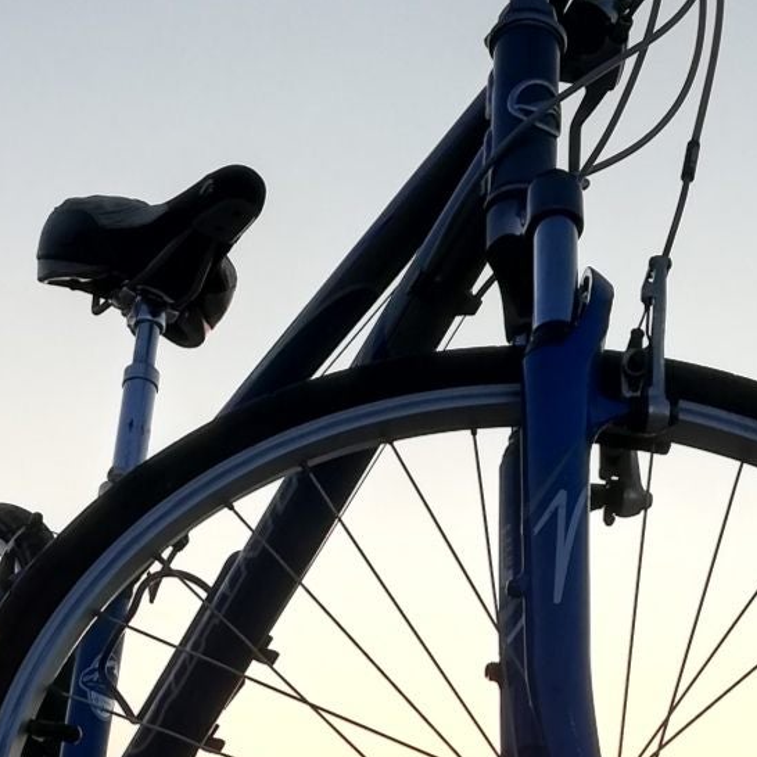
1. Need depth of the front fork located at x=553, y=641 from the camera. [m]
approx. 1.49 m
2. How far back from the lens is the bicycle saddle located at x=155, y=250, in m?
approx. 1.96 m
